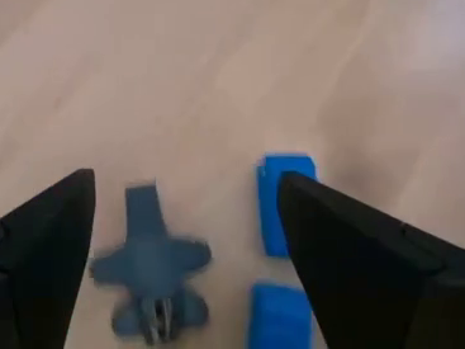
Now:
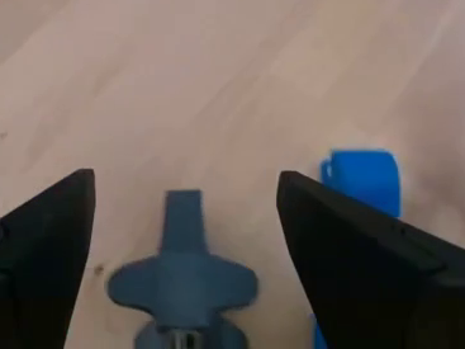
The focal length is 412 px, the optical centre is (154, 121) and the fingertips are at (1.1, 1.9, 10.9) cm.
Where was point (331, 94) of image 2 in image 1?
[264, 104]
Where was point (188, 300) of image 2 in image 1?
[157, 276]
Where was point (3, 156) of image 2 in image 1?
out of view
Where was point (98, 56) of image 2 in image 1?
[61, 68]
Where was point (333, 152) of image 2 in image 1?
[266, 156]
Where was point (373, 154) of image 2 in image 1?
[296, 158]
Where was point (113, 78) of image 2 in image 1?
[75, 88]
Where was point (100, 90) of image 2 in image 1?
[64, 100]
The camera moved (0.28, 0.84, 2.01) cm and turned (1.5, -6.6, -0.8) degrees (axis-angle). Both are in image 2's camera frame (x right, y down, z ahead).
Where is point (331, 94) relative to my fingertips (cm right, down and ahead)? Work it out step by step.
Same point in image 1: (264, 104)
Lens distortion: small
Corrected for the turn = (264, 104) rotated by (-1.5, 6.6, 0.8) degrees = (317, 116)
Parallax in y = 116 - 94 = 22 px
Pixels from centre = 116 - 121 = -5 px
Depth = (focal length * move down - pixels from centre * move ahead) / parallax = (412 * 0.84 - (-5) * 2.01) / 22 = (346.08 - (-10.05)) / 22 = 356.13 / 22 = 16.2 cm
Right of the camera = (x - centre x) * depth / focal length = (331 - 154) * 16.2 / 412 = 7.0 cm
Down from the camera = (y - centre y) * depth / focal length = (94 - 121) * 16.2 / 412 = -1.1 cm
From the fingertips = (right, down, depth) - fingertips = (7.0, -1.1, 16.2) - (1.1, 1.9, 10.9) = (5.9, -3.0, 5.3) cm
Would the fingertips close on that exact spot? no
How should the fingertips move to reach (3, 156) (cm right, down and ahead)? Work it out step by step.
Same point in image 1: out of view, so can't triangulate
Estimated depth ≈ 17.1 cm
Right of the camera = (x - centre x) * depth / focal length = (3 - 154) * 17.1 / 412 = -6.3 cm
Down from the camera = (y - centre y) * depth / focal length = (156 - 121) * 17.1 / 412 = 1.5 cm
From the fingertips = (right, down, depth) - fingertips = (-6.3, 1.5, 17.1) - (1.1, 1.9, 10.9) = (-7.4, -0.4, 6.2) cm
Would the fingertips close on that exact spot? no
